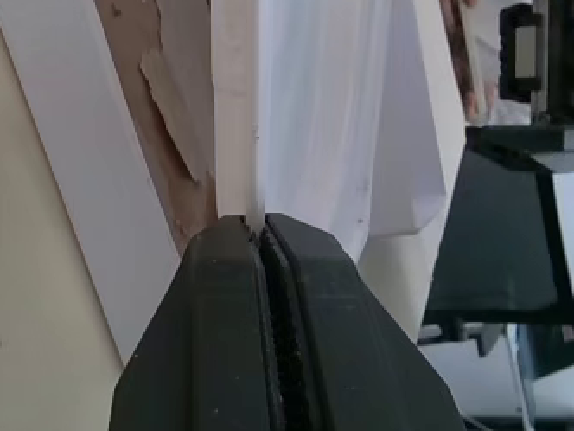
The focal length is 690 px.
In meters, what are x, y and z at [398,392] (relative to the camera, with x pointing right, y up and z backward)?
(0.010, -0.016, -0.066)

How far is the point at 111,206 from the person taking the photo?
0.167m

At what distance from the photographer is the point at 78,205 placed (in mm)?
167

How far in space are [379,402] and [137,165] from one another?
0.112 m

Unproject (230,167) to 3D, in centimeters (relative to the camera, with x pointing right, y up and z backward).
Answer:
(-0.7, 0.6, -8.8)

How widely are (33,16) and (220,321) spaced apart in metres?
0.114

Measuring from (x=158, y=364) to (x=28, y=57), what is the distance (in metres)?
0.113

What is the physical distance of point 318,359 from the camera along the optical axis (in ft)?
0.217

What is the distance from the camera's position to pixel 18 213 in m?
0.155

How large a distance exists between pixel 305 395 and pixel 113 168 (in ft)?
0.366

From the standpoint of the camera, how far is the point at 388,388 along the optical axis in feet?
0.214

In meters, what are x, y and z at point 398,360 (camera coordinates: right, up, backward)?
(0.011, -0.014, -0.070)

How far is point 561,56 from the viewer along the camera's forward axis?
26.7 centimetres

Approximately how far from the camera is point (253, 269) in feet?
0.252

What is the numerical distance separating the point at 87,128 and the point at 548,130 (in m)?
0.182

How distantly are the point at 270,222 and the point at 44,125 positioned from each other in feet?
0.313

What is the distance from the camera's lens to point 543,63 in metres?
0.270

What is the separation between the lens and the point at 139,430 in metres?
0.063
